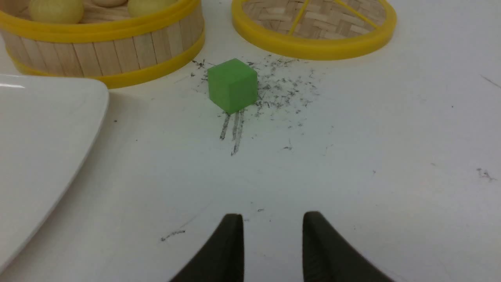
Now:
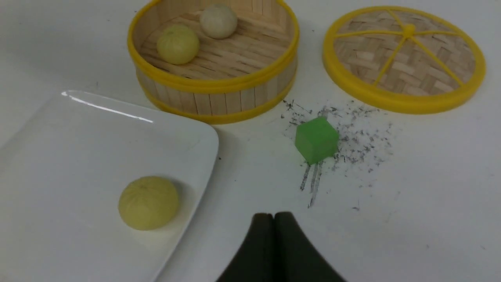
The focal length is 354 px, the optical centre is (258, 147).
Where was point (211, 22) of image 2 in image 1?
out of view
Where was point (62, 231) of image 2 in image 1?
out of view
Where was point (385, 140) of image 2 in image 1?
[309, 84]
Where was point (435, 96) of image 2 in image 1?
[353, 38]
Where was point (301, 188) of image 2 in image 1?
[221, 138]
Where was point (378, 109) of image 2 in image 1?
[297, 59]
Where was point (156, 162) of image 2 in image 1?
[27, 132]
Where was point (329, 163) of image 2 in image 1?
[252, 110]
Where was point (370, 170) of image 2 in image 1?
[298, 111]
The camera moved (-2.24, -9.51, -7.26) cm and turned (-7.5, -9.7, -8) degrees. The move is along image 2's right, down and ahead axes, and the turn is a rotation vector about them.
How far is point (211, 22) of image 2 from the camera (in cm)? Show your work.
In image 1: out of view, so can't triangulate
Estimated depth ≈ 49.2 cm
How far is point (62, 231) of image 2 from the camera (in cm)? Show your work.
In image 1: out of view, so can't triangulate
Estimated depth ≈ 35.1 cm
